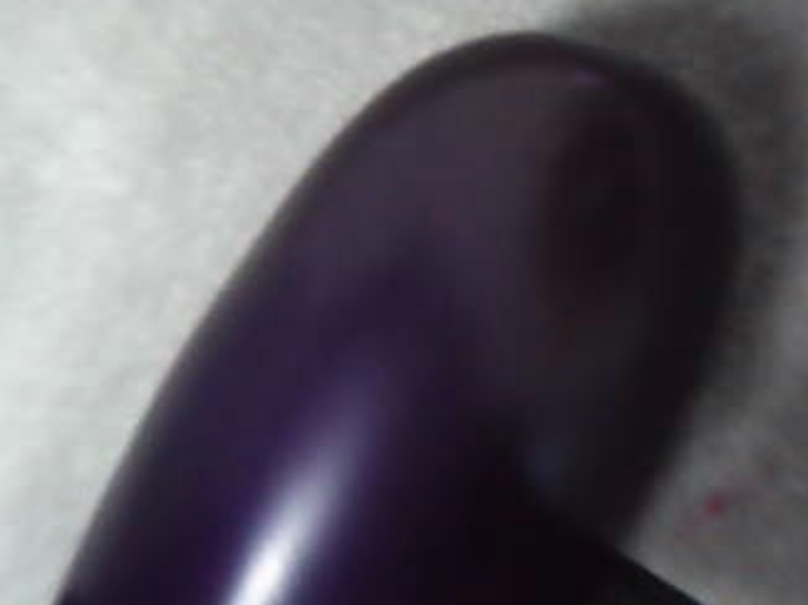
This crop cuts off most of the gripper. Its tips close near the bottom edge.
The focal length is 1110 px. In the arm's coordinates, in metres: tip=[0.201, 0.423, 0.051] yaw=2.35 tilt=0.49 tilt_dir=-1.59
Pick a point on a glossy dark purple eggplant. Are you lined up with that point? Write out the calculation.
Glossy dark purple eggplant: at (380, 526)
Spot straight below the gripper: (286, 592)
Error right in the image ≈ 0.016 m
Error up in the image ≈ 0.012 m
Image right, in the arm's axes = (cos(yaw), sin(yaw)) = (cos(2.35), sin(2.35)) = (-0.703, 0.711)
Image up, in the arm's axes = (-sin(yaw), cos(yaw)) = (-0.711, -0.703)
Move = error right · image right + error up · image up = 0.016 · (-0.703, 0.711) + 0.012 · (-0.711, -0.703) = (-0.020, 0.003) m
Goal = tip + move = (0.201, 0.423) + (-0.020, 0.003) = (0.181, 0.426) m
Distance to move = √((-0.020)² + 0.003²) = 0.02022 m
Lined up (within 0.02 m)? 0.02022 ≥ 0.02, so no
